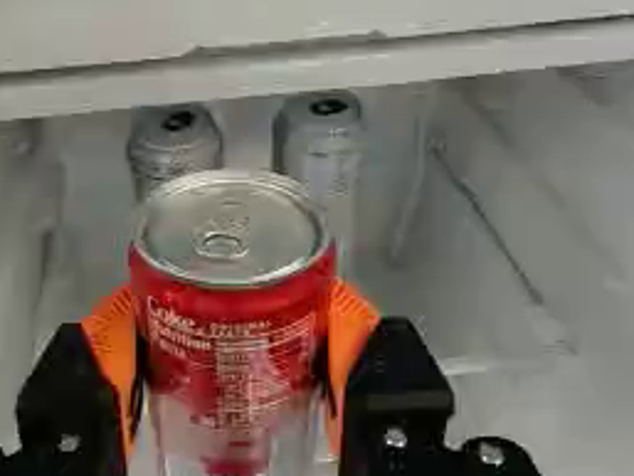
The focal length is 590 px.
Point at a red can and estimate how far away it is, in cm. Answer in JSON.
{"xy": [235, 252], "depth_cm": 15.5}
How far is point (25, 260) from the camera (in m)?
0.444
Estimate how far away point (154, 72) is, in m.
0.246
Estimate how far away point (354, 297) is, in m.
0.179
